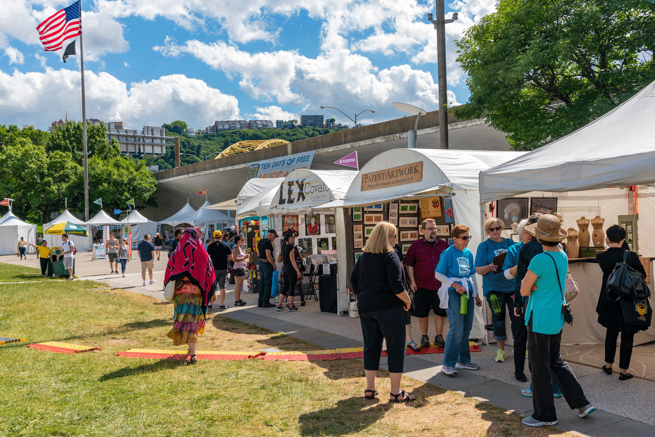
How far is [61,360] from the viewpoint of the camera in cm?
696

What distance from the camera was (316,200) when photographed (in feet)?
36.4

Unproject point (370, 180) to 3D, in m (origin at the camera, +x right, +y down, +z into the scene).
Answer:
(0.80, -0.71, 9.38)

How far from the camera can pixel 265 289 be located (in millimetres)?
11578

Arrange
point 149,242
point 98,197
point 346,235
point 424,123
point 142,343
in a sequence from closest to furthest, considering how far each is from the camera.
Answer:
point 142,343
point 346,235
point 149,242
point 424,123
point 98,197

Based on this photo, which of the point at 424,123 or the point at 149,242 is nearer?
the point at 149,242

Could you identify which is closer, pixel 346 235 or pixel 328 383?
pixel 328 383

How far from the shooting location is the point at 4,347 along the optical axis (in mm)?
7910

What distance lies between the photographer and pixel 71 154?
49188 millimetres

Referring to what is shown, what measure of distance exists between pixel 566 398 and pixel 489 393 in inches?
38.0

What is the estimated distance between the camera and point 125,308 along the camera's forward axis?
11820mm

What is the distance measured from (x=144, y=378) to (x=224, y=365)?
1.04m

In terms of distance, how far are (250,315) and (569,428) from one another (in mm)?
7383

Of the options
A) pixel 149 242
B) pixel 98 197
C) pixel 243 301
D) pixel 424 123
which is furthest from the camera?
pixel 98 197

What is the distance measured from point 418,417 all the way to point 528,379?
172 cm

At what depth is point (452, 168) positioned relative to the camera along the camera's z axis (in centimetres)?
774

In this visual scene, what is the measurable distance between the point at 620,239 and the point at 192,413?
4.79 metres

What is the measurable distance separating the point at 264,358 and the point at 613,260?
452 centimetres

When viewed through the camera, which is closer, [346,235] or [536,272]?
[536,272]

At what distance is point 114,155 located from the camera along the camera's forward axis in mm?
54875

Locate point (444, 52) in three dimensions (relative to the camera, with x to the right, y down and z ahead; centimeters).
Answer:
(307, -438, 1312)

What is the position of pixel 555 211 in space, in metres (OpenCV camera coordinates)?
(3.68, -0.11, 8.08)

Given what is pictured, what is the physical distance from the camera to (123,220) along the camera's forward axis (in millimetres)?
37656
